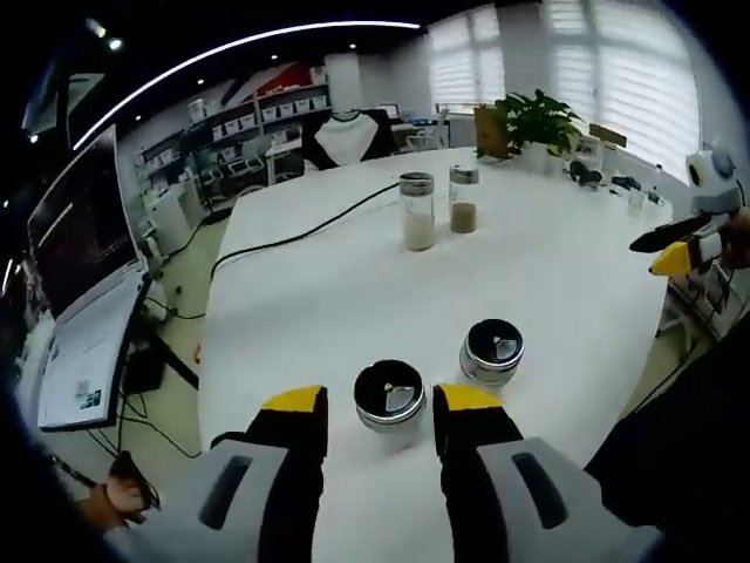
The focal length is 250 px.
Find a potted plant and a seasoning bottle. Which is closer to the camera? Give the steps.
Potted plant: pixel (540, 120), depth ≈ 66.0 cm
Seasoning bottle: pixel (417, 184), depth ≈ 34.1 cm
Compare the depths: 34.1 < 66.0
Answer: seasoning bottle
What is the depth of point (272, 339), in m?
0.28
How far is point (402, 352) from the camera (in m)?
0.26
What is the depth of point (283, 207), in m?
0.67
